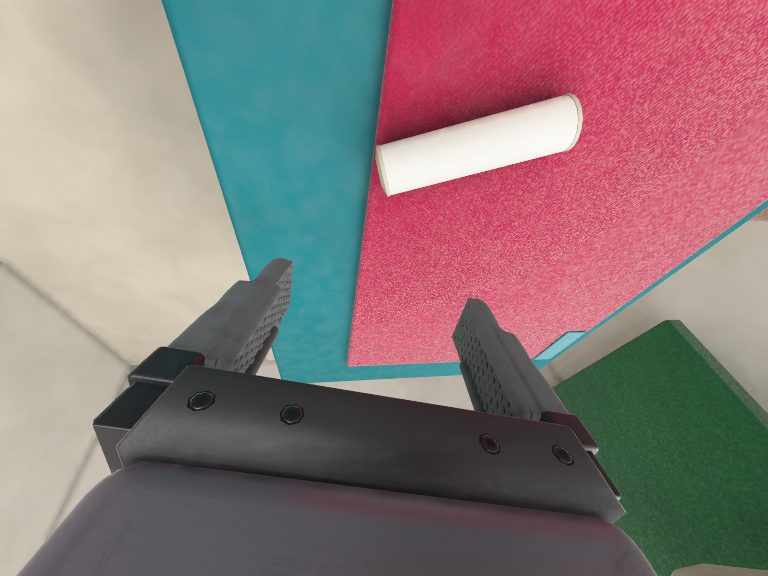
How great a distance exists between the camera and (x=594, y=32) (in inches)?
13.40

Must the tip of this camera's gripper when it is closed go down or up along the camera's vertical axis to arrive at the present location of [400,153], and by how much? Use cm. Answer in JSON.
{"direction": "up", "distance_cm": 19.0}

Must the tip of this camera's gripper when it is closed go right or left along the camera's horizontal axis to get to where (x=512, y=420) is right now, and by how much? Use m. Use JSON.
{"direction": "right", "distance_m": 0.035}

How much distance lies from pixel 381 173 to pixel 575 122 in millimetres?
258

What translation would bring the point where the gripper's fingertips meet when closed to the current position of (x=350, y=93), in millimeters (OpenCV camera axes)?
(-43, -275, 225)

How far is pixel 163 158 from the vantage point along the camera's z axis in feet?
3.544

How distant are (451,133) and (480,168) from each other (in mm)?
63

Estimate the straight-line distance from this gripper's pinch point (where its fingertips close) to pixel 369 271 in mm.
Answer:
476

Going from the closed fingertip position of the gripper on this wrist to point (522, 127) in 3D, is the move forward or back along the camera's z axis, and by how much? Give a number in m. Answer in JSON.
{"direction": "forward", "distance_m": 0.206}

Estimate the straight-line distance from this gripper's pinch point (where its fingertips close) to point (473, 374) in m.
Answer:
0.061

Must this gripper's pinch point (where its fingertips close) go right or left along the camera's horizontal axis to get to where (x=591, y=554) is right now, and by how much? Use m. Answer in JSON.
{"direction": "right", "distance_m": 0.038}

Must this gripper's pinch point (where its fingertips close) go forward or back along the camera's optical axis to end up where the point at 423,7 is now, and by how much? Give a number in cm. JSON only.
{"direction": "forward", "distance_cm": 15.3}

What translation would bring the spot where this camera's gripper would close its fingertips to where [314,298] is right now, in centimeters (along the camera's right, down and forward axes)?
(-17.7, 2.0, 56.1)

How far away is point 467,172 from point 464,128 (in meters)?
0.056

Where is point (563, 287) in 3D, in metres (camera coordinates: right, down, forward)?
(0.500, -0.001, 0.768)

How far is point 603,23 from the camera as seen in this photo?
335 mm

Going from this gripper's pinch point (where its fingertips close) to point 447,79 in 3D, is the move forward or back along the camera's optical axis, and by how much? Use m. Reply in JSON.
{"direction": "forward", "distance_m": 0.207}

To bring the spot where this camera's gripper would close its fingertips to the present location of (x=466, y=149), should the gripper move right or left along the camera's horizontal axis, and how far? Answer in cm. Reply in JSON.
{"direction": "right", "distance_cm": 11.3}

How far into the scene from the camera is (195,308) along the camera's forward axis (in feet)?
5.897

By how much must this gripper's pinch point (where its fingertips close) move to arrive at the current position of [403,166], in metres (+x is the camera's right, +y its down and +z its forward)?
(0.030, -0.173, 0.222)
